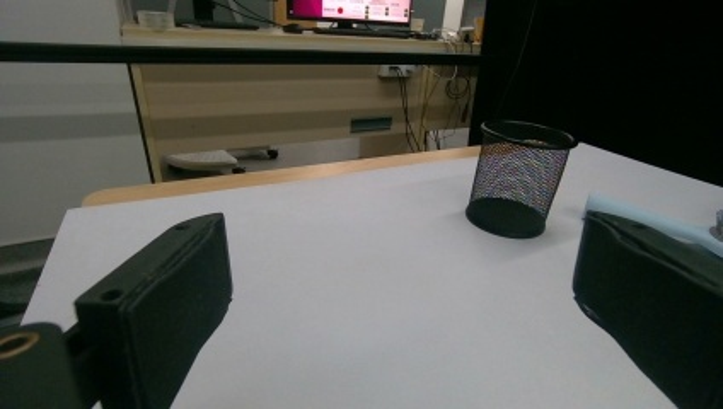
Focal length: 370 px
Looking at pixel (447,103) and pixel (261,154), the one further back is pixel (261,154).
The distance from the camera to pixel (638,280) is 71 millimetres.
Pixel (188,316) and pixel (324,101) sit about 1545 millimetres from each other.
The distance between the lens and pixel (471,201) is 394 millimetres.
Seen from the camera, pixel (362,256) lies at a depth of 324 millimetres.
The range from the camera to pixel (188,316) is 72 millimetres.
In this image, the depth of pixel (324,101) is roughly 1545 millimetres.
